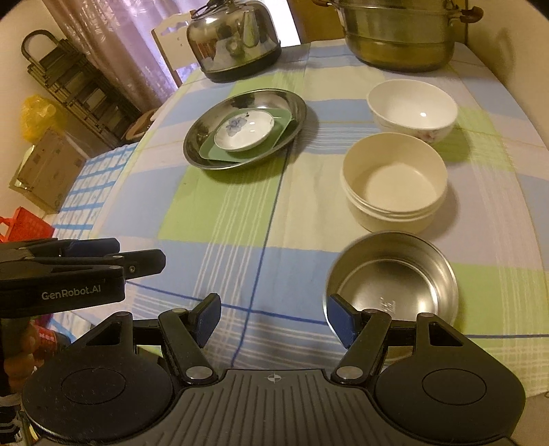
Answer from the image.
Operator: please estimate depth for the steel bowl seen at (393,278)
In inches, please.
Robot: Its depth is about 9.0 inches.
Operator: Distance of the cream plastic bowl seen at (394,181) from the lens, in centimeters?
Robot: 28.3 centimeters or so.
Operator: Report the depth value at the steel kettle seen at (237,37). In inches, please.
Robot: About 17.7 inches from the camera.
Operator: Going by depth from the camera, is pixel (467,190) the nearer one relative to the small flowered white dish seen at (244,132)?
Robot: yes
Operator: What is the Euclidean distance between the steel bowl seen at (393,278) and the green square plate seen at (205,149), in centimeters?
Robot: It comes to 35.5 centimeters.
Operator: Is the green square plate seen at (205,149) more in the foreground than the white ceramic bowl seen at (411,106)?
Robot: no
